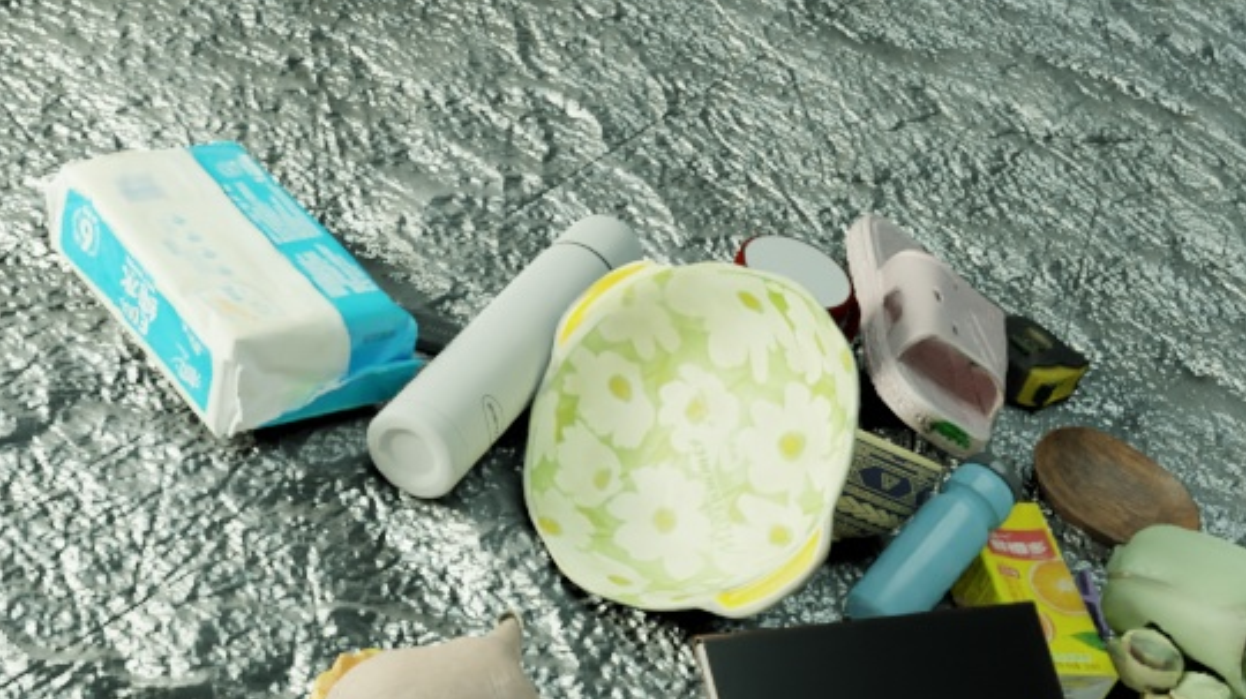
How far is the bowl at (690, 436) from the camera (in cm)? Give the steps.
Edge pixels: (719, 262), (719, 617)
Real size across the view ≈ 18.5 cm
Size in pixels = 617 - 262 = 355 px
Focal length ≈ 2120 px
Distance from the camera = focal length * real size / size in pixels = 2120 * 18.5 / 355 = 110.5 cm
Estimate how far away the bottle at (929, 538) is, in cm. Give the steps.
Edge pixels: (987, 462), (861, 619)
Real size across the view ≈ 11.0 cm
Size in pixels = sqrt((987 - 861)^2 + (619 - 462)^2) = 201 px
Distance from the camera = focal length * real size / size in pixels = 2120 * 11.0 / 201 = 116.0 cm
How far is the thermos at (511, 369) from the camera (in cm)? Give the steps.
Edge pixels: (386, 479), (633, 232)
Real size across the view ≈ 19.1 cm
Size in pixels = sqrt((633 - 386)^2 + (479 - 232)^2) = 349 px
Distance from the camera = focal length * real size / size in pixels = 2120 * 19.1 / 349 = 116.0 cm
